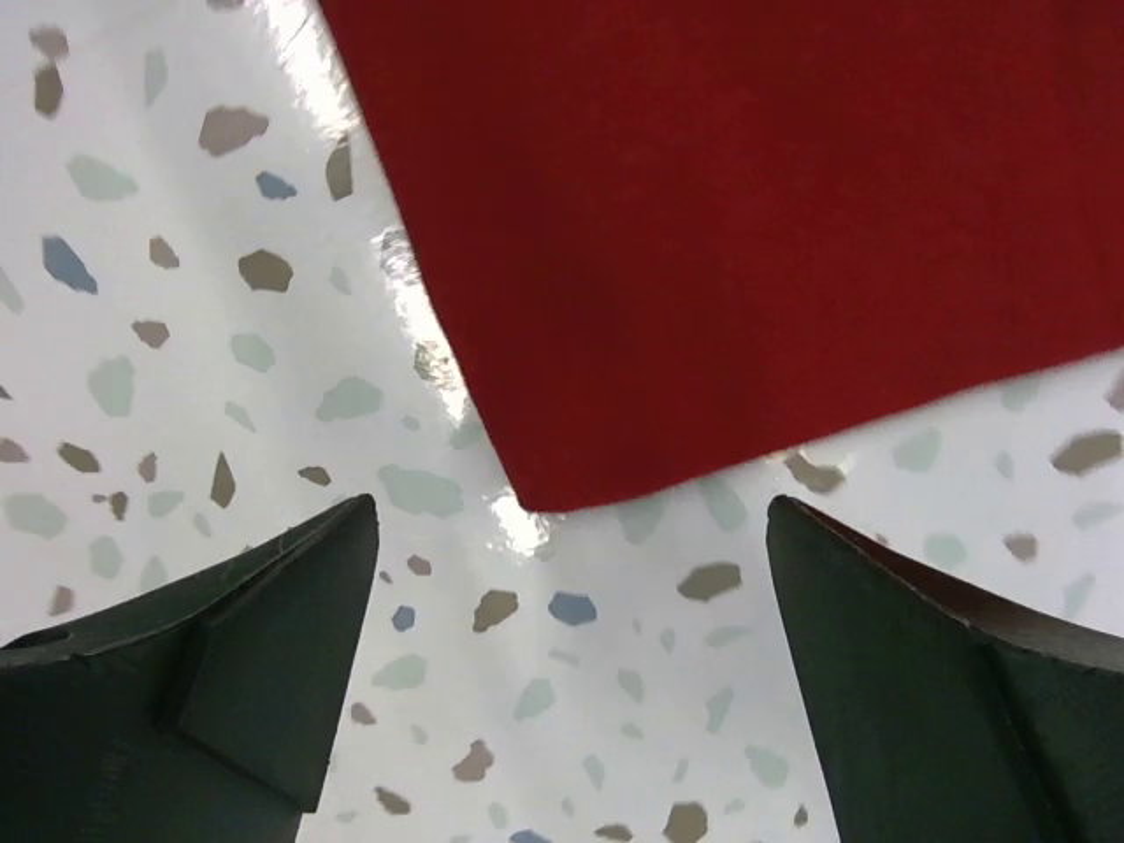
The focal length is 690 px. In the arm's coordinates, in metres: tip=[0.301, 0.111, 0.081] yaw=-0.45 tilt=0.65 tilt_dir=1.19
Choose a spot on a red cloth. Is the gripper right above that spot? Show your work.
Red cloth: pixel (724, 232)
Where the gripper would land: (582, 446)
Offset right in the picture ~ 0.039 m
Offset up in the picture ~ 0.062 m
Picture right, in the arm's axes = (cos(yaw), sin(yaw)) = (cos(-0.45), sin(-0.45)) = (0.900, -0.435)
Picture up, in the arm's axes = (-sin(yaw), cos(yaw)) = (0.435, 0.900)
Move = offset right * picture right + offset up * picture up = 0.039 * (0.900, -0.435) + 0.062 * (0.435, 0.900) = (0.062, 0.039) m
Target = tip + move = (0.301, 0.111) + (0.062, 0.039) = (0.363, 0.150) m
Length of the move = sqrt(0.062**2 + 0.039**2) = 0.073 m
Lined up (within 0.02 m)? 0.073 >= 0.02, so no
